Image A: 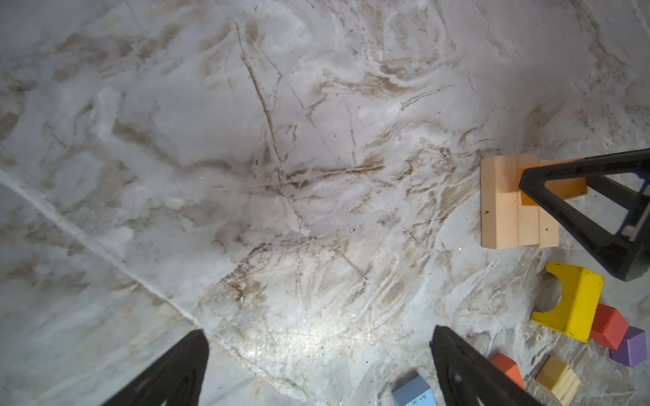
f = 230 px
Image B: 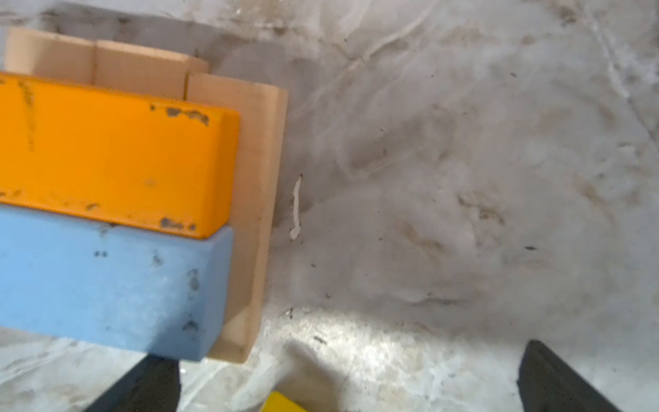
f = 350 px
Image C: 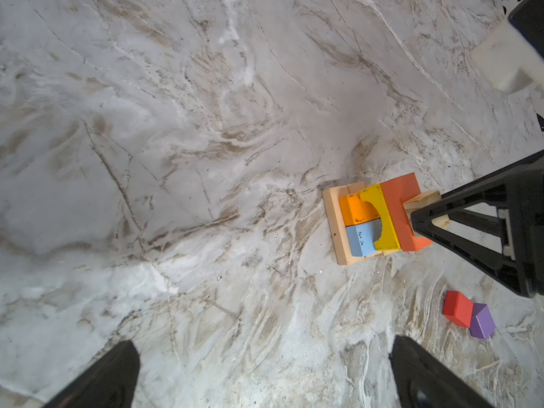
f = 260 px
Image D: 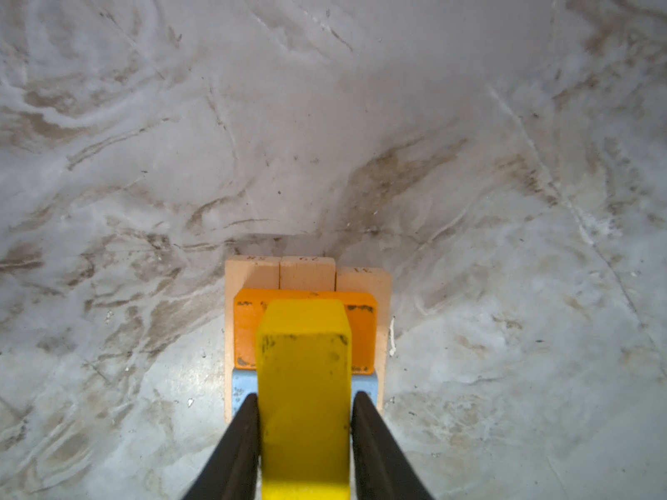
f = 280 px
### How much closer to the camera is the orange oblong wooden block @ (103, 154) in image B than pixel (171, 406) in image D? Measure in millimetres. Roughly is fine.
59 millimetres.

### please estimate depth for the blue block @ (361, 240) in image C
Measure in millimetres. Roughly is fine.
252 millimetres.

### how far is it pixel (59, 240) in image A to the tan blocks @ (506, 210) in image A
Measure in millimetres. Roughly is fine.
321 millimetres.

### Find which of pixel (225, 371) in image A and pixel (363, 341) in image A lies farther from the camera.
Pixel (363, 341) in image A.

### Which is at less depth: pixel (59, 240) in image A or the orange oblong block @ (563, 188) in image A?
Pixel (59, 240) in image A.

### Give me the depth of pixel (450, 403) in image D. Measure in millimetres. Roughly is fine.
155 millimetres.

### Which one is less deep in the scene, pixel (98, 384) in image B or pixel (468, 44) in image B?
Pixel (468, 44) in image B.

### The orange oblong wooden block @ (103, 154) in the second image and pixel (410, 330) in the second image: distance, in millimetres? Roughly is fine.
98 millimetres.

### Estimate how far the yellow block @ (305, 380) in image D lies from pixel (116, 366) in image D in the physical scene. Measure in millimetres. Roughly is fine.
121 millimetres.

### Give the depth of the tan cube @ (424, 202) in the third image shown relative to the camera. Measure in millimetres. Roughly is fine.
210 millimetres.

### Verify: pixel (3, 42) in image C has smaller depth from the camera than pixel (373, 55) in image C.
Yep.

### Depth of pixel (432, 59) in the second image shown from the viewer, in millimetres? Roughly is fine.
98 millimetres.

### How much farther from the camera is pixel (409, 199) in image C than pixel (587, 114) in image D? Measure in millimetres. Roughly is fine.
82 millimetres.

